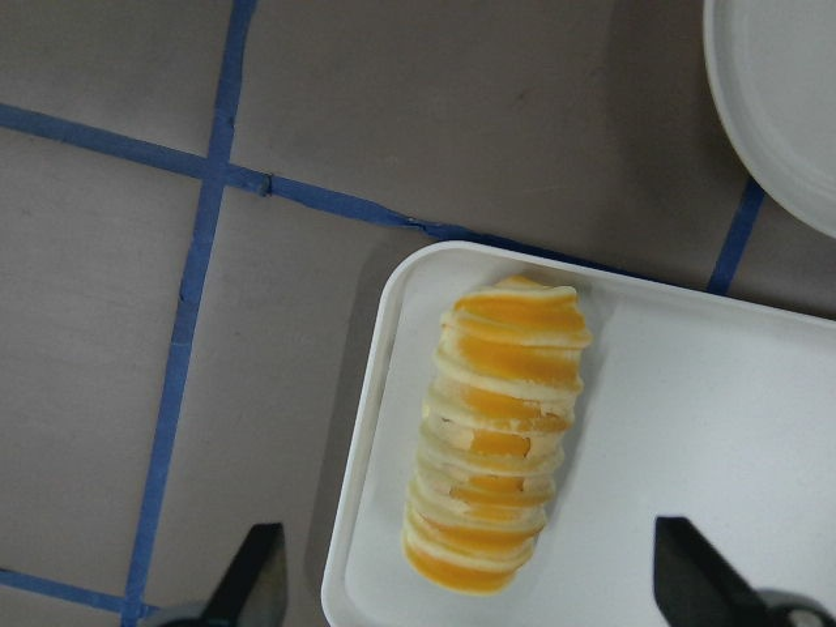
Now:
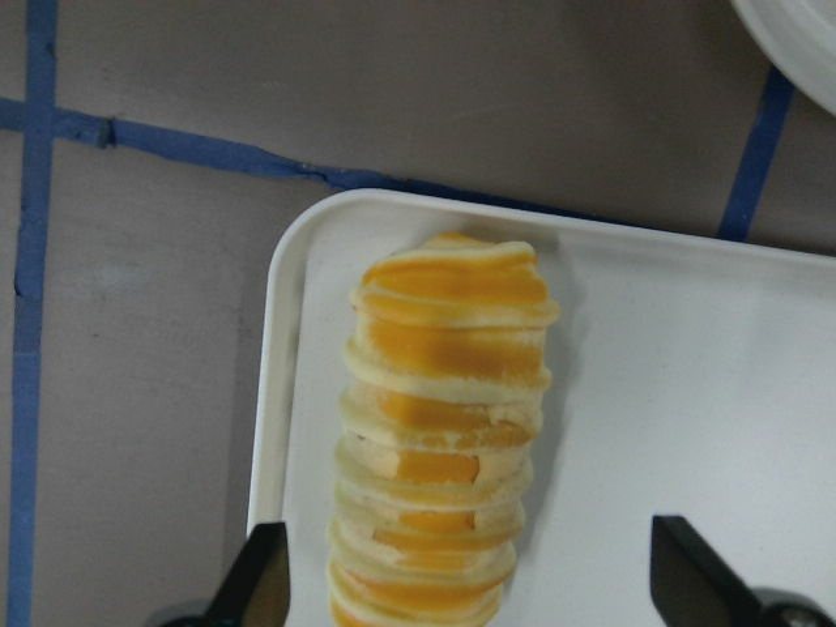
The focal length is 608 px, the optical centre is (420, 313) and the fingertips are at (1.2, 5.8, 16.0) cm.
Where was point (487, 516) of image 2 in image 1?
[532, 482]
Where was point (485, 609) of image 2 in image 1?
[523, 553]
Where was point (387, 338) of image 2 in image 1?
[473, 349]
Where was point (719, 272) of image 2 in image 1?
[707, 315]
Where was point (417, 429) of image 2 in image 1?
[491, 415]
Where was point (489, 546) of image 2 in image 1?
[531, 504]
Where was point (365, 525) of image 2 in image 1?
[443, 484]
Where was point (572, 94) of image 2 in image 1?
[609, 182]
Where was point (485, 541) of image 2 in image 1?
[529, 500]
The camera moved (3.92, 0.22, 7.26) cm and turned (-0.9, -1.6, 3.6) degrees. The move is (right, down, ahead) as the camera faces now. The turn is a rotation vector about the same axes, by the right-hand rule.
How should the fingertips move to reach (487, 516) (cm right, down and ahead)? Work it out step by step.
Match in image 1: (532, 482)
Lens distortion: small
Corrected for the turn = (532, 482) rotated by (0.9, 1.6, -3.6) degrees = (559, 465)
Shift in x = 559 - 487 = 72 px
Pixels from centre = 559 - 420 = 139 px
Depth = (focal length * move right - pixels from centre * move ahead) / shift = (608 * 3.92 - 139 * 7.26) / 72 = (2383.36 - 1009.14) / 72 = 1374.22 / 72 = 19.1 cm
Right of the camera = (x - centre x) * depth / focal length = (487 - 420) * 19.1 / 608 = 2.1 cm
Down from the camera = (y - centre y) * depth / focal length = (516 - 313) * 19.1 / 608 = 6.4 cm
Offset = (right, down, depth) - fingertips = (2.1, 6.4, 19.1) - (1.2, 5.8, 16.0) = (0.9, 0.6, 3.1) cm
Between the fingers? no
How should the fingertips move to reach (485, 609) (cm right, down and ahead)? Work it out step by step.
Match in image 1: (523, 553)
Lens distortion: small
Corrected for the turn = (523, 553) rotated by (0.9, 1.6, -3.6) degrees = (554, 536)
Shift in y = 536 - 609 = -73 px
Pixels from centre = 536 - 313 = 223 px
Depth = (focal length * move down - pixels from centre * move ahead) / shift = (608 * 0.22 - 223 * 7.26) / (-73) = (133.76 - 1618.98) / (-73) = -1485.22 / (-73) = 20.3 cm
Right of the camera = (x - centre x) * depth / focal length = (485 - 420) * 20.3 / 608 = 2.2 cm
Down from the camera = (y - centre y) * depth / focal length = (609 - 313) * 20.3 / 608 = 9.9 cm
Offset = (right, down, depth) - fingertips = (2.2, 9.9, 20.3) - (1.2, 5.8, 16.0) = (1.0, 4.1, 4.3) cm
Between the fingers? no
